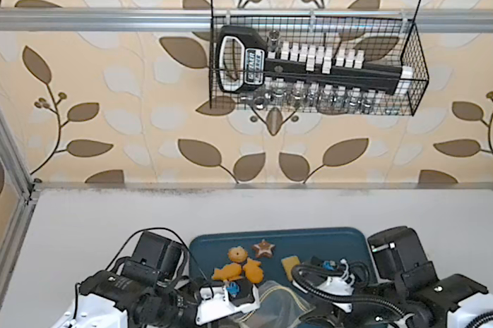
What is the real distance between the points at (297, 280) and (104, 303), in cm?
22.6
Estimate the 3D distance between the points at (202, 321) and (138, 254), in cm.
13.5
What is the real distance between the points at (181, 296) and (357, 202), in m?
0.637
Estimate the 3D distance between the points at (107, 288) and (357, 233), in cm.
66.8
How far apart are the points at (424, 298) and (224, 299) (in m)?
0.256
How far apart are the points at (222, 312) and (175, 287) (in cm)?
7.5
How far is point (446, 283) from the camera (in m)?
0.643
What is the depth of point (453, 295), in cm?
62.9
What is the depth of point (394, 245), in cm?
66.0
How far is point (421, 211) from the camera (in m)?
1.251
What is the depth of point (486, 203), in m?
1.210
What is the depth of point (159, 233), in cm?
70.5
